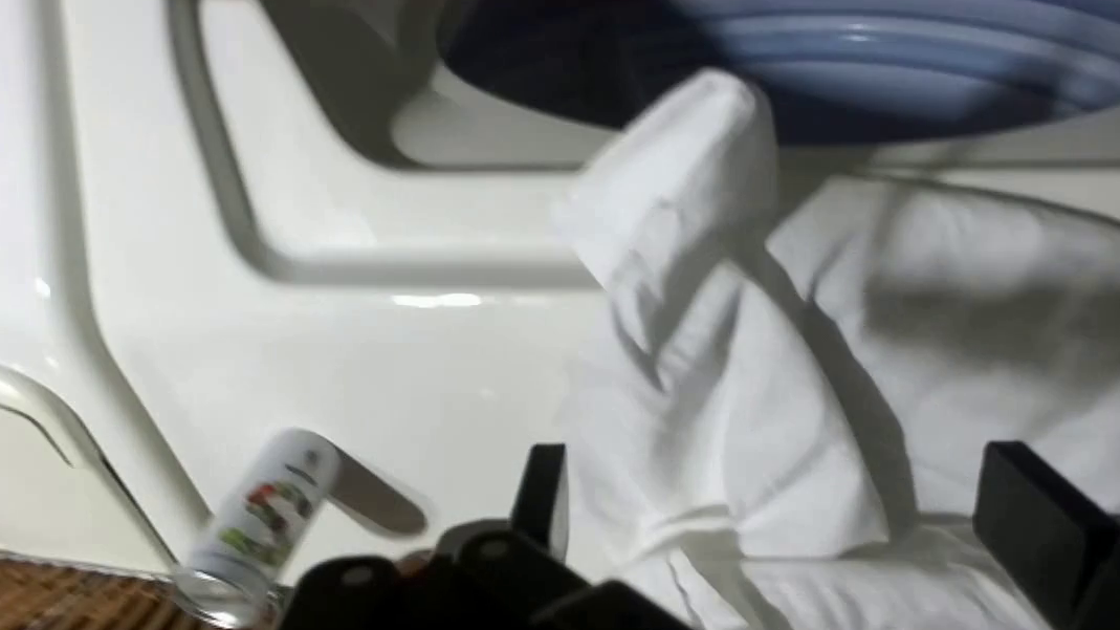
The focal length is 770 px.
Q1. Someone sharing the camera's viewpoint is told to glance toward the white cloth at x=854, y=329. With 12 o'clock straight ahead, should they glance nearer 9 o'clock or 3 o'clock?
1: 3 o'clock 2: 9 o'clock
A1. 1

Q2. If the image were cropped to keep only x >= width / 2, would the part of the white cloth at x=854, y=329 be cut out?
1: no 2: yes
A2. 1

